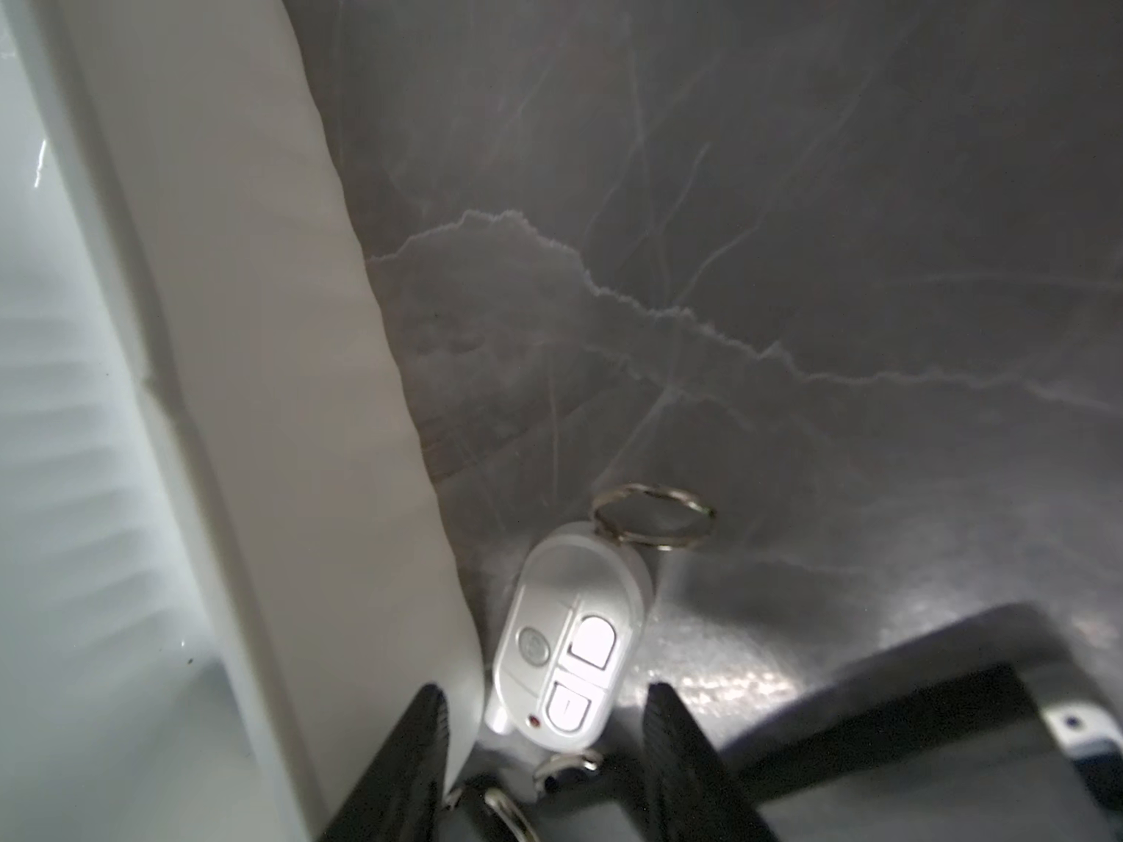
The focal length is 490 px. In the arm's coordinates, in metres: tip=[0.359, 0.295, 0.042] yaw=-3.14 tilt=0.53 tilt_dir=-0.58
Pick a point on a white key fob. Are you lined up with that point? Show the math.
White key fob: pixel (579, 607)
Where the gripper would land: (563, 660)
Offset right in the picture ≈ 0.003 m
Offset up in the picture ≈ 0.012 m
Picture right, in the arm's axes = (cos(yaw), sin(yaw)) = (cos(-3.14), sin(-3.14)) = (-1.000, -0.002)
Picture up, in the arm's axes = (-sin(yaw), cos(yaw)) = (0.002, -1.000)
Move = offset right · picture right + offset up · picture up = 0.003 · (-1.000, -0.002) + 0.012 · (0.002, -1.000) = (-0.003, -0.012) m
New position = tip + move = (0.359, 0.295) + (-0.003, -0.012) = (0.356, 0.283) m
Distance to move = √((-0.003)² + (-0.012)²) = 0.012 m
Lined up (within 0.02 m)? 0.012 < 0.02, so yes
